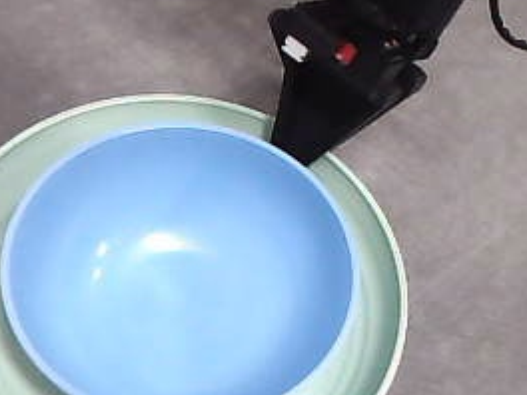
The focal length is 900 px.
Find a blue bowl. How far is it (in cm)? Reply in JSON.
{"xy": [178, 282], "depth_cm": 42.0}
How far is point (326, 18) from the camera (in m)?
0.41
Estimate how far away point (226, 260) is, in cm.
42.8
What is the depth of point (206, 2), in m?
0.54
